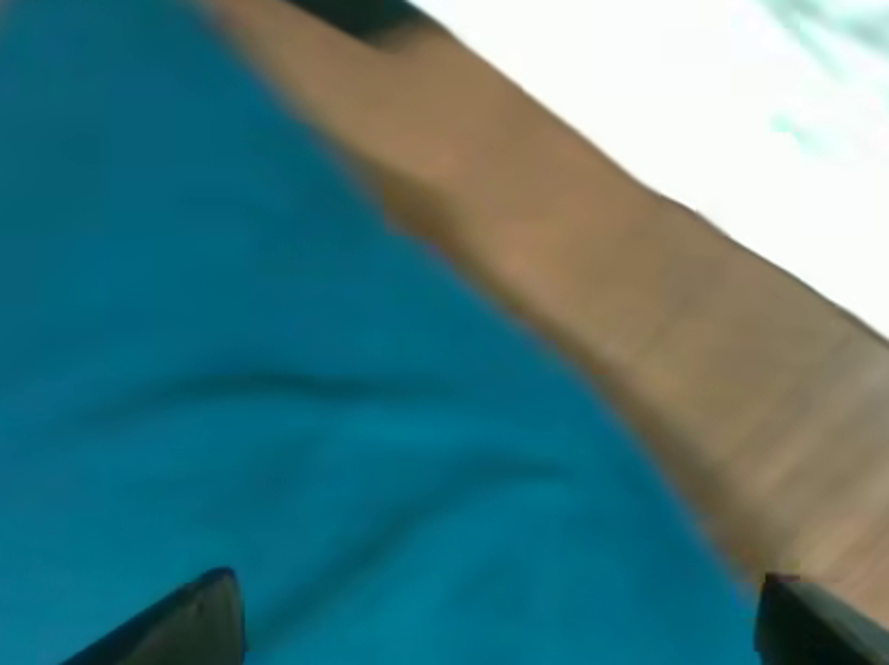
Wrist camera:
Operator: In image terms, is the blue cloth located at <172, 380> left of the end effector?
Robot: yes
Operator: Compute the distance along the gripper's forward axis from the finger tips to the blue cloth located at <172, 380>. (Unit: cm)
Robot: Around 16.0 cm forward.
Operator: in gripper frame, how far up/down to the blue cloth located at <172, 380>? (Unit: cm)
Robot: It's 4.9 cm down in the gripper's frame.
